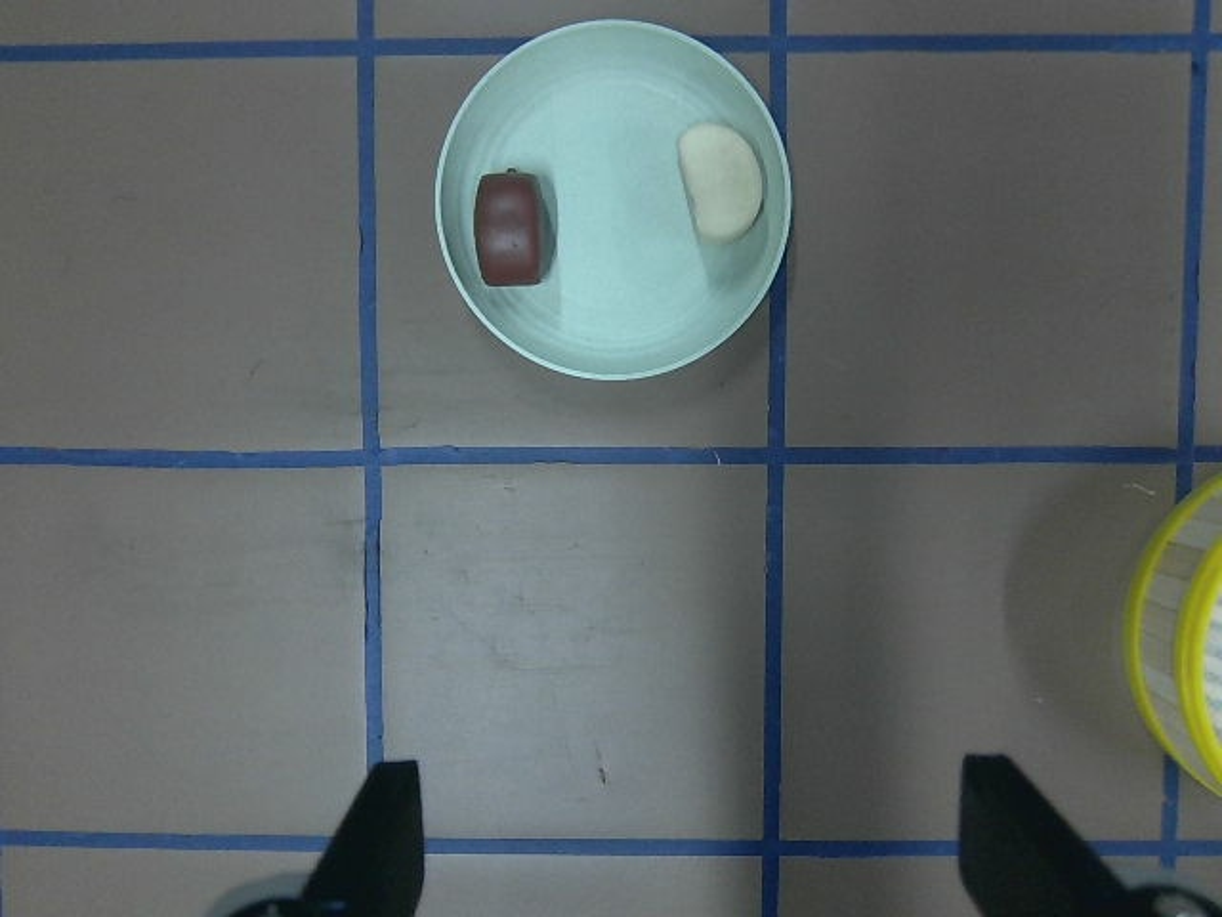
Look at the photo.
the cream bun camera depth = 47.7 cm
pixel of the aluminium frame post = aluminium frame post not visible
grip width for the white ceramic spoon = no white ceramic spoon visible
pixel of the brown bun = (510, 226)
